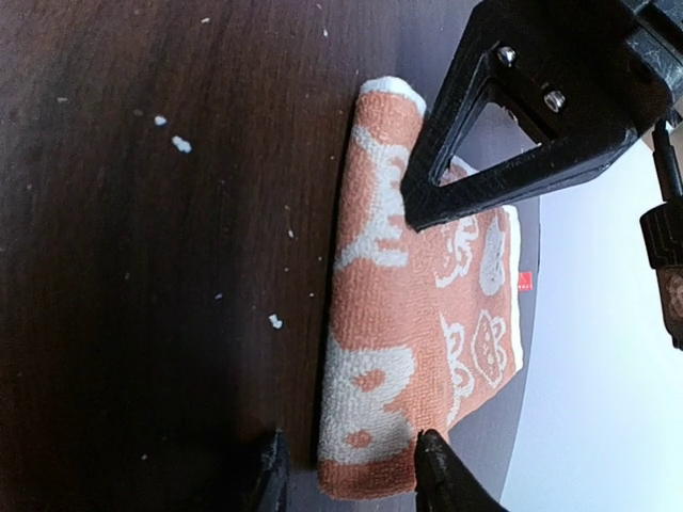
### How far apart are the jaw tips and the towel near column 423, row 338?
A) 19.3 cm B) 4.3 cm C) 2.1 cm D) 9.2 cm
B

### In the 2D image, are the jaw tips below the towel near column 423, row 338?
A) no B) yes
B

